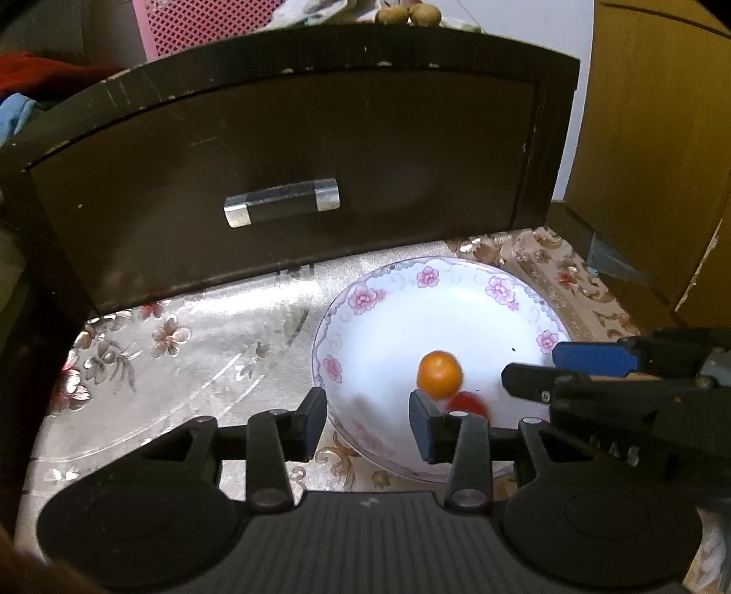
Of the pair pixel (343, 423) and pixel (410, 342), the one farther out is pixel (410, 342).
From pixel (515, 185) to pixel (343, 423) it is 26.2 cm.
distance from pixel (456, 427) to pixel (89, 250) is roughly 31.7 cm
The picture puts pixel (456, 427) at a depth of 10.1 cm.
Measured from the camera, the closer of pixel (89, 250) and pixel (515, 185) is pixel (89, 250).
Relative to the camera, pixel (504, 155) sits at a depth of 26.0 cm.
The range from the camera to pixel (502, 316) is 24.9 cm.
